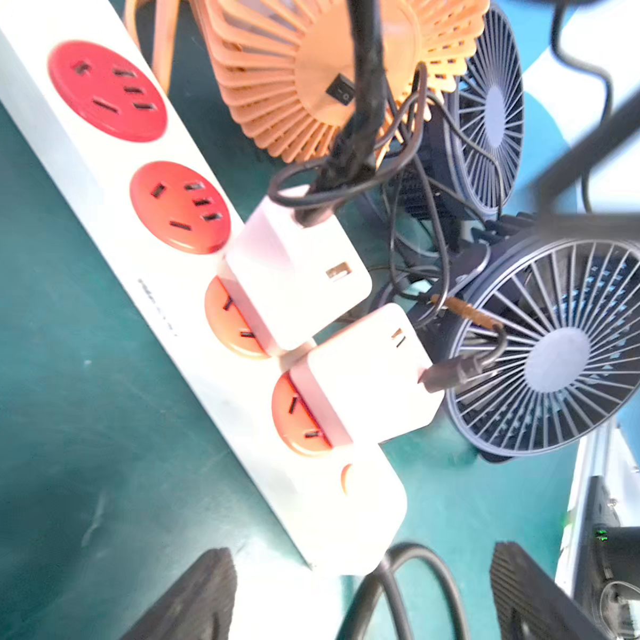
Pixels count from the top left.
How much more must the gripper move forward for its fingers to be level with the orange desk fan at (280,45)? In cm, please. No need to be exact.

approx. 10cm

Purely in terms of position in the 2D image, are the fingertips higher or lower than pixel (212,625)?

higher

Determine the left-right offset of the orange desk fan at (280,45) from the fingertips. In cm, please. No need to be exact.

3cm left

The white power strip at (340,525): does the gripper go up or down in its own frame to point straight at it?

down

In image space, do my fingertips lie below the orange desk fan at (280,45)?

yes

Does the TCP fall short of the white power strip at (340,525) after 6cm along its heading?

no

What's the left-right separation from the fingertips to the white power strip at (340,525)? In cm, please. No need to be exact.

1cm left

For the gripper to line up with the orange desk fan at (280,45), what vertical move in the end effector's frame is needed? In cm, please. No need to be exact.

12cm up

